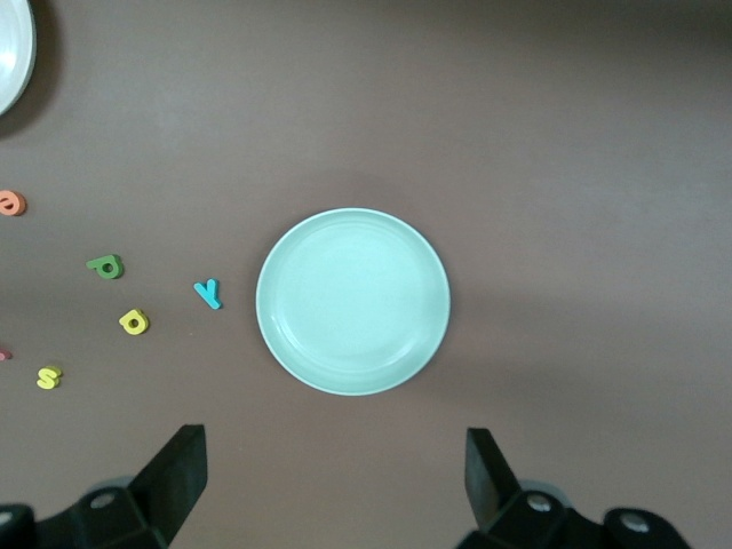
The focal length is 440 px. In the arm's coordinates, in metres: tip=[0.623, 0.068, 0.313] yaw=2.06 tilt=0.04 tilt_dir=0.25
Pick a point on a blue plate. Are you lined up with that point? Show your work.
Blue plate: at (355, 291)
Going straight down, the gripper lands at: (358, 287)
Offset right in the picture ≈ -0.003 m
Offset up in the picture ≈ -0.004 m
Picture right, in the arm's axes = (cos(yaw), sin(yaw)) = (cos(2.06), sin(2.06)) = (-0.470, 0.883)
Picture up, in the arm's axes = (-sin(yaw), cos(yaw)) = (-0.883, -0.470)
Move = offset right × picture right + offset up × picture up = -0.003 × (-0.470, 0.883) + (-0.004) × (-0.883, -0.470) = (0.005, -0.001) m
Target = tip + move = (0.623, 0.068) + (0.005, -0.001) = (0.628, 0.067) m
Distance to move = √(0.005² + (-0.001)²) = 0.005 m
Lined up (within 0.02 m)? 0.005 < 0.02, so yes
